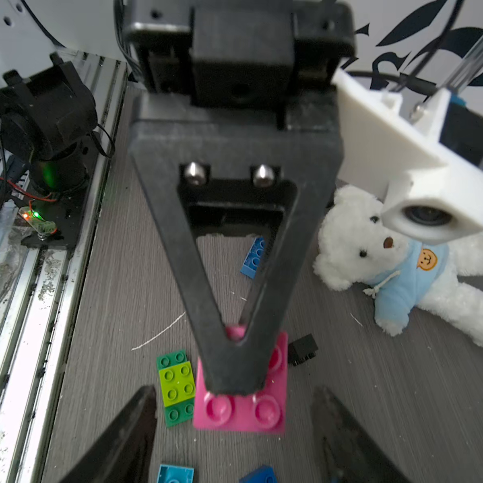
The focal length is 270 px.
Putting the pink brick at pixel (x=255, y=413) into the spot the green brick at pixel (x=169, y=359) currently occupies means moving it which way in the image, left or right? left
An arrow drawn on the photo from the green brick at pixel (x=169, y=359) to the pink brick at pixel (x=255, y=413) points which way horizontally, right or left? right
